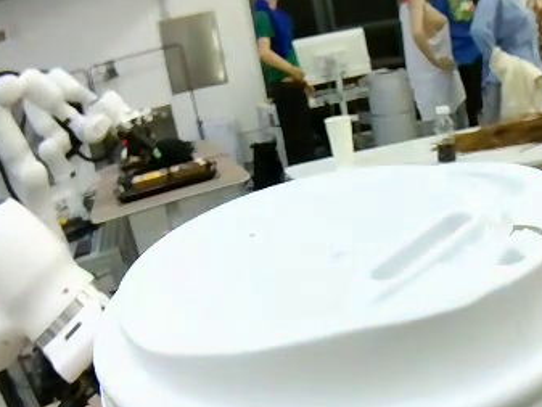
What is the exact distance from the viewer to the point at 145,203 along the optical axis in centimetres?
209.0

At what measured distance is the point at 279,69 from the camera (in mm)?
4337

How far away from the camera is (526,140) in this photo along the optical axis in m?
1.92

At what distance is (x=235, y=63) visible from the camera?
251.57 inches

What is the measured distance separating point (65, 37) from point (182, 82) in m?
1.39

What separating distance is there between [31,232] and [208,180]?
5.349 feet

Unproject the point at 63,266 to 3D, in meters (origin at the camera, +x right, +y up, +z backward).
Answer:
(-0.195, -0.054, -0.523)

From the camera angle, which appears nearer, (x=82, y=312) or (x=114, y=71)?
(x=82, y=312)

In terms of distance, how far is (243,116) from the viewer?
650.7 cm

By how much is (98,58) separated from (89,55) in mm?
113

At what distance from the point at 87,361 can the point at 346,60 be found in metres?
4.93

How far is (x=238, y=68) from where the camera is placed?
21.000 ft

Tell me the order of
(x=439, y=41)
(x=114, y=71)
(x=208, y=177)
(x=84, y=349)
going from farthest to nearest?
(x=114, y=71) → (x=439, y=41) → (x=208, y=177) → (x=84, y=349)

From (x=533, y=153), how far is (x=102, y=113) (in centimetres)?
160.6

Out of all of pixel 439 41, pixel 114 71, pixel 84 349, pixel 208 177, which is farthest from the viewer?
pixel 114 71

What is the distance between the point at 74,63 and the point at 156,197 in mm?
4465

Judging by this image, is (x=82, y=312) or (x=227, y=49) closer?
(x=82, y=312)

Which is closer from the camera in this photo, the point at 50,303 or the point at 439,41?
the point at 50,303

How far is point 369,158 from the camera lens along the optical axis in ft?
6.75

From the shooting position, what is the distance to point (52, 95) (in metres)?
2.23

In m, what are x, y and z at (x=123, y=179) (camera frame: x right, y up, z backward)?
(-0.615, 0.109, -2.386)

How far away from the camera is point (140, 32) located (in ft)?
19.93

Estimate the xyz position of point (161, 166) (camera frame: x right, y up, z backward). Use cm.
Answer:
(-45.1, 15.7, -238.5)
